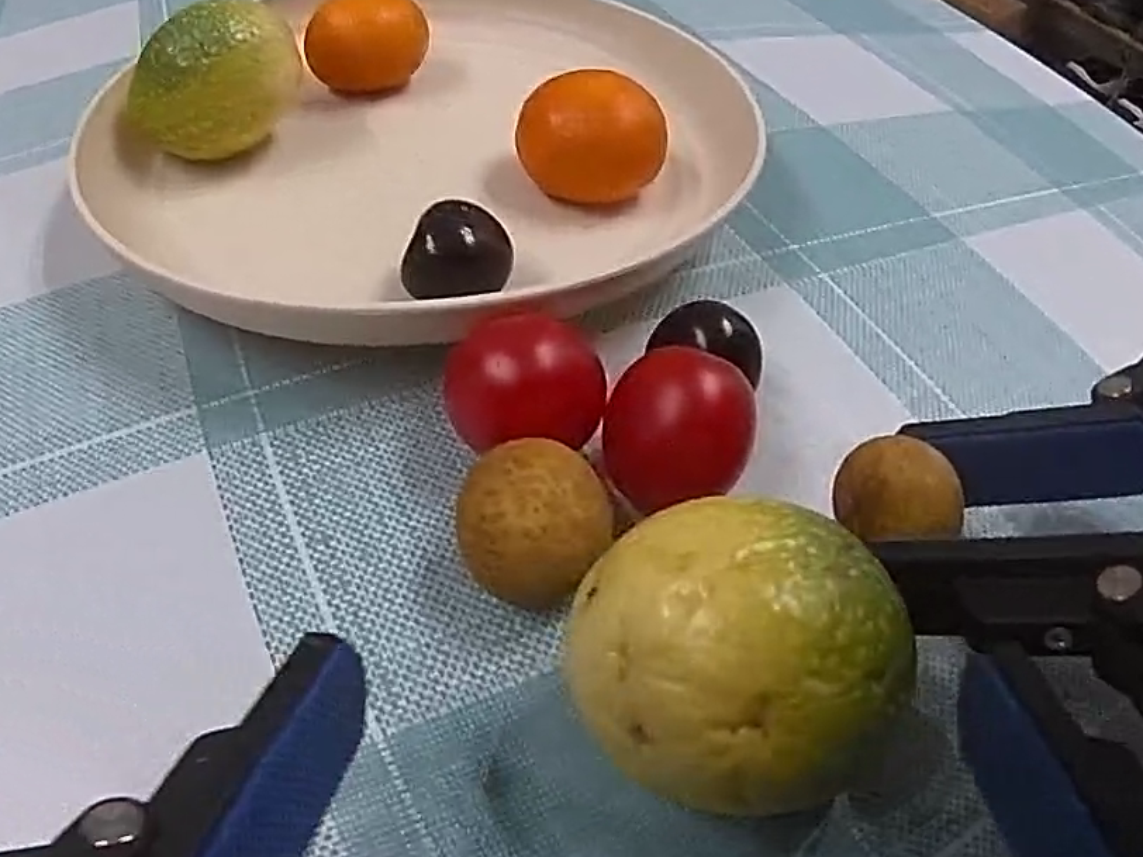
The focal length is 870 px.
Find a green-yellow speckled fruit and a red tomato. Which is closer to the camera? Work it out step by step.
Green-yellow speckled fruit: at (739, 643), depth ≈ 11.7 cm
Red tomato: at (521, 376), depth ≈ 17.4 cm
Comparison: 11.7 < 17.4
Closer: green-yellow speckled fruit
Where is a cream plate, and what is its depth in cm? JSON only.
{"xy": [286, 237], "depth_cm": 23.7}
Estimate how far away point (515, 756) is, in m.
0.152
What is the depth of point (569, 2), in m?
0.328
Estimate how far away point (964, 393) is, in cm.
24.2
